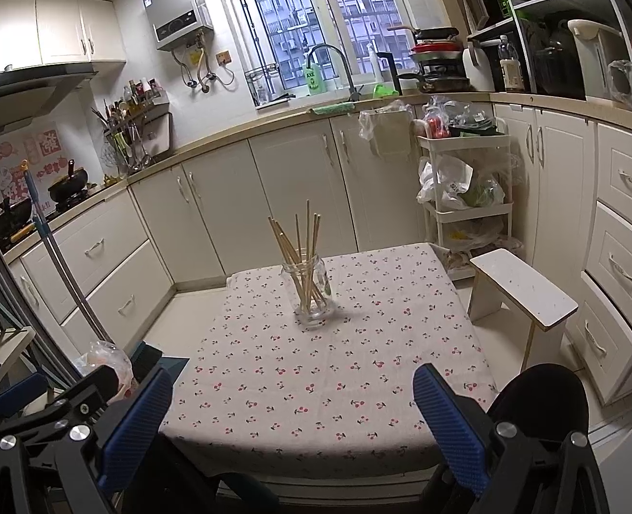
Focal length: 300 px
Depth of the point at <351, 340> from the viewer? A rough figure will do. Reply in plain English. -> The image puts the point at <351, 340> at a depth of 19 inches.
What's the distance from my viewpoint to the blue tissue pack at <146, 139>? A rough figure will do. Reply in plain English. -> This image doesn't seem to have a blue tissue pack in it.
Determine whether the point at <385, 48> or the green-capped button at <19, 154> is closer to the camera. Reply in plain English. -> The camera can't see the green-capped button from here.
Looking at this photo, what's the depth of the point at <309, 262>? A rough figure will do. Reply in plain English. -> The point at <309, 262> has a depth from the camera of 20 inches.
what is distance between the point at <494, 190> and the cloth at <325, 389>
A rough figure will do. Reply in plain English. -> A straight line from the point at <494, 190> to the cloth at <325, 389> would be 38 inches long.
